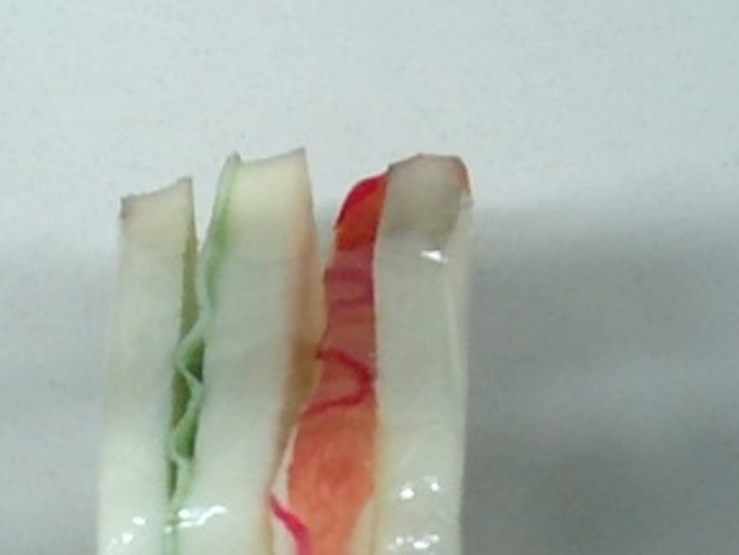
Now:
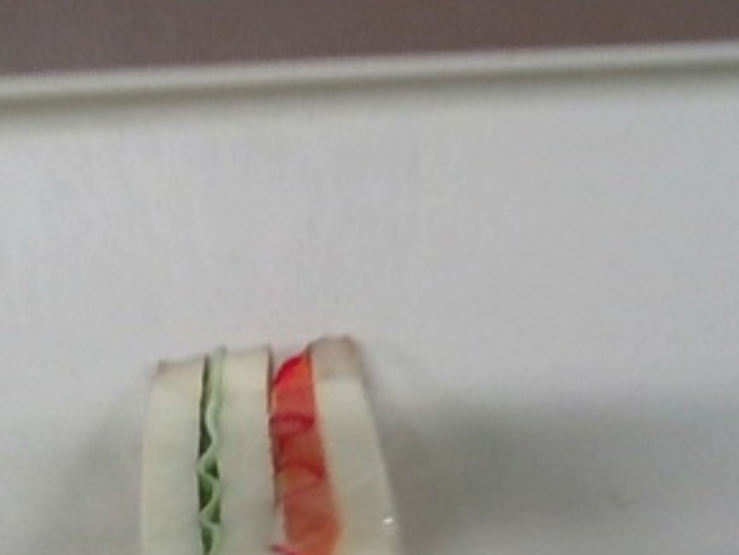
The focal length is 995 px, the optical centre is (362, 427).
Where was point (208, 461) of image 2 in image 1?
moved
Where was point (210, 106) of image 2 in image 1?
out of view
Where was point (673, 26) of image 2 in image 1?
out of view
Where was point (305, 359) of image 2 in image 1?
moved
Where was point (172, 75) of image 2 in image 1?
out of view
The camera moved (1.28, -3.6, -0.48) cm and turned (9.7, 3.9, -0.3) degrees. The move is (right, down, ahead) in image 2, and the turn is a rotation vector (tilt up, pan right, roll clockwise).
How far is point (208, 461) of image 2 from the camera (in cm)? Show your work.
Same point in image 1: it moved, so can't triangulate
Depth ≈ 19.4 cm
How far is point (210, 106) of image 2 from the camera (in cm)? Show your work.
Same point in image 1: out of view, so can't triangulate
Depth ≈ 21.8 cm
